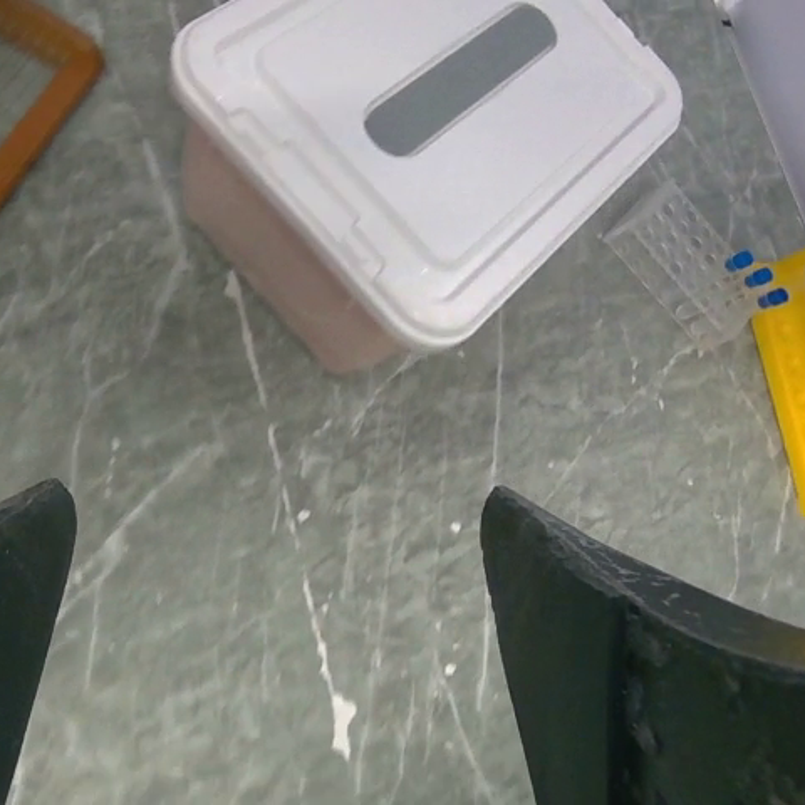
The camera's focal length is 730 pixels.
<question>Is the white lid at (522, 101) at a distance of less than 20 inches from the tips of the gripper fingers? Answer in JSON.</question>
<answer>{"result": true}</answer>
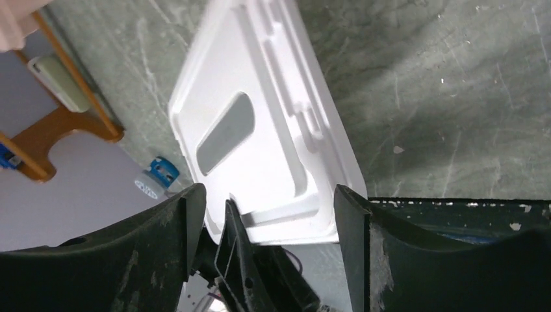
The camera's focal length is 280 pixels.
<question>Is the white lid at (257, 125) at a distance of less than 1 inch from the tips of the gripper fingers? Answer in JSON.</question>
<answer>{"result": false}</answer>
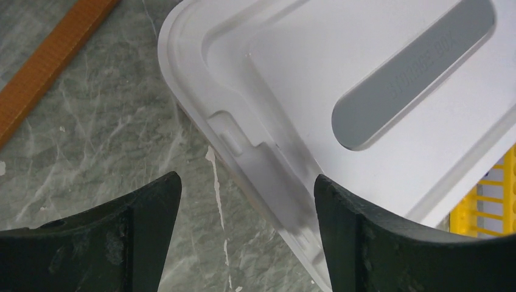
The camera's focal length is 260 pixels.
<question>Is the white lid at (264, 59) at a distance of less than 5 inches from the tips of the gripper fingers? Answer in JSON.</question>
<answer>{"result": true}</answer>
